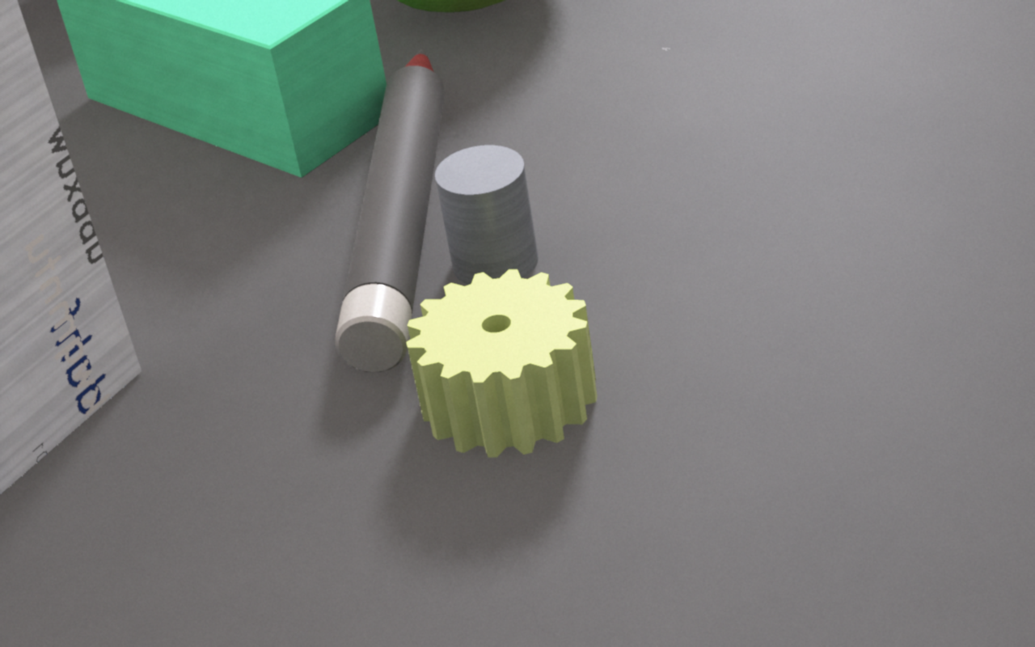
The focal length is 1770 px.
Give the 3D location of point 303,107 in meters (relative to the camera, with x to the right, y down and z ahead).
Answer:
(-0.061, -0.062, 0.507)

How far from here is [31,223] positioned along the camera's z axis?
1.335 ft

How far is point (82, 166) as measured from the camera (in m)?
0.54

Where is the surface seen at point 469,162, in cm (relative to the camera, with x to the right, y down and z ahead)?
(-1.2, -4.1, 45.5)

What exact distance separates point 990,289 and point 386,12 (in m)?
0.25

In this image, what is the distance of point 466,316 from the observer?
0.41 m

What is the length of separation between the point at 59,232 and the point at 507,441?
0.380 feet

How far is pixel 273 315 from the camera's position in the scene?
1.523 feet

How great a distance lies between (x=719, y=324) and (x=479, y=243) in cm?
6.5

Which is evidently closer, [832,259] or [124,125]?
[832,259]

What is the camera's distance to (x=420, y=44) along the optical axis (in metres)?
0.57

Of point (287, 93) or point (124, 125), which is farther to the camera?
point (124, 125)

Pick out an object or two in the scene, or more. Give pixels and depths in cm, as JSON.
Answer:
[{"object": "gear", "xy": [503, 362], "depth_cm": 39.9}]

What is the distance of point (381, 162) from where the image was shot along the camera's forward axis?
0.48m

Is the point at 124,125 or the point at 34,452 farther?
the point at 124,125

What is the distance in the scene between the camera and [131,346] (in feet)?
1.46

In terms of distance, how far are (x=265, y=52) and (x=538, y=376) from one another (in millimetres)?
148

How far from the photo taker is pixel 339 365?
44.3 centimetres
